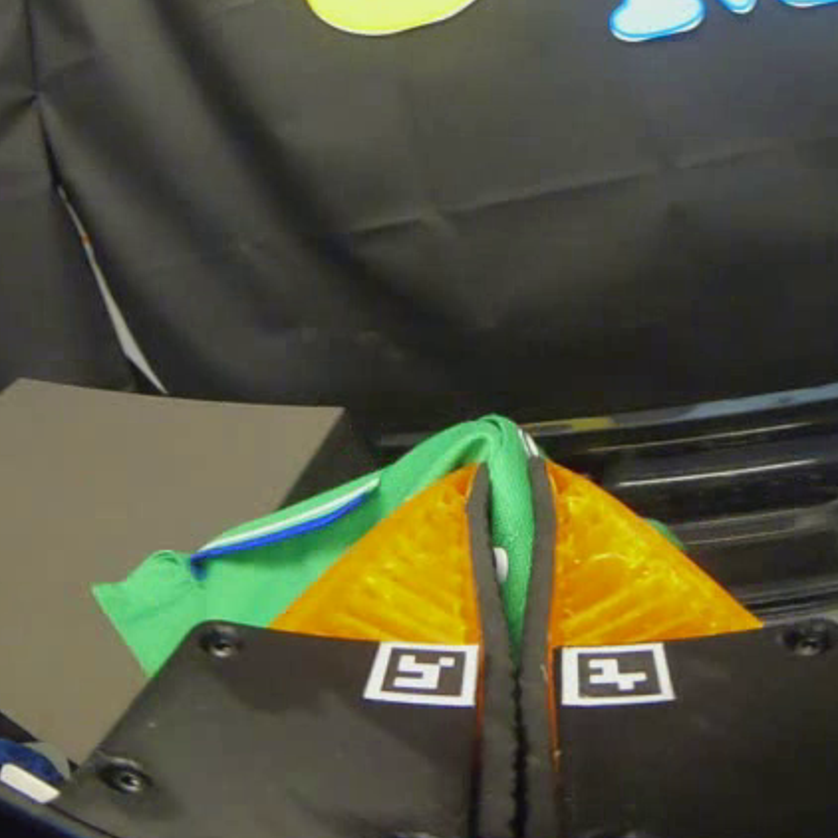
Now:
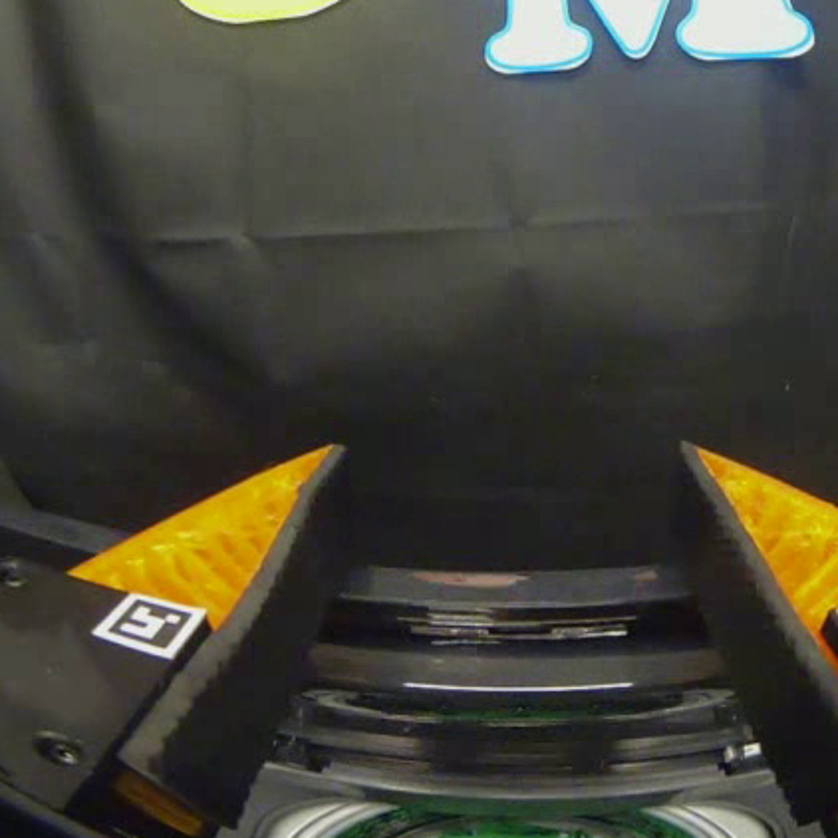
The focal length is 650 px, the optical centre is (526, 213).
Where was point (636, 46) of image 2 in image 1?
[740, 3]
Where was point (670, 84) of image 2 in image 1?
[775, 31]
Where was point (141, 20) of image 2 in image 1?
[296, 46]
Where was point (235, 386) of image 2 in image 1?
[441, 340]
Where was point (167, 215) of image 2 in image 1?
[362, 208]
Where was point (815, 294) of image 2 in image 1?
out of view
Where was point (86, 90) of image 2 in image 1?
[260, 111]
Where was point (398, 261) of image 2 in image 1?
[576, 212]
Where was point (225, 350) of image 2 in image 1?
[437, 308]
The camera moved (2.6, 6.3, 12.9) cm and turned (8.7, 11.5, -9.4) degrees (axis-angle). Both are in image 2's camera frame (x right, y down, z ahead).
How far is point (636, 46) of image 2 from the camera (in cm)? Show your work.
In image 1: (740, 3)
Lens distortion: too large to triangulate
Estimated depth ≈ 67.9 cm
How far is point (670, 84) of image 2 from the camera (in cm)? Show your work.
In image 1: (775, 31)
Lens distortion: too large to triangulate
Estimated depth ≈ 68.4 cm
